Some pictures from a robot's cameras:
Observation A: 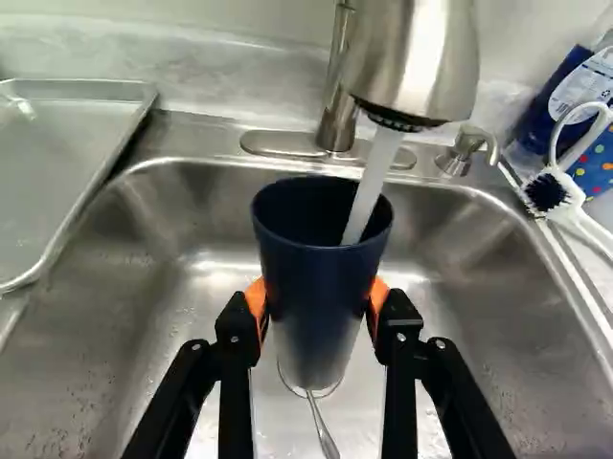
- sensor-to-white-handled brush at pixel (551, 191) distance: 28.9cm
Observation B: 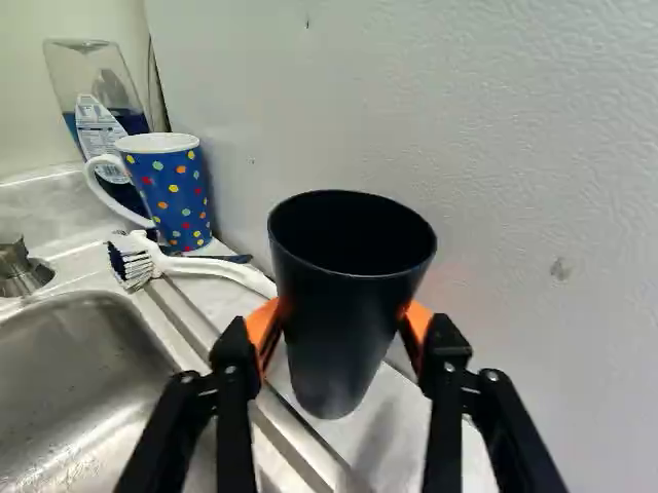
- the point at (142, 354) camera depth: 29.2cm
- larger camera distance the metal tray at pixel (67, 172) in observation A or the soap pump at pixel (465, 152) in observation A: the soap pump
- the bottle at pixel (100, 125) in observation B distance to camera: 28.8cm
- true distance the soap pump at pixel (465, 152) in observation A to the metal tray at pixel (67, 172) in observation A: 49.8cm
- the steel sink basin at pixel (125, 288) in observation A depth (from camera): 27.2cm
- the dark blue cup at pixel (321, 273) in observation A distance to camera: 10.6cm
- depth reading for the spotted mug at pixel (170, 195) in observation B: 29.6cm
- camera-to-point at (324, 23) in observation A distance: 29.8cm
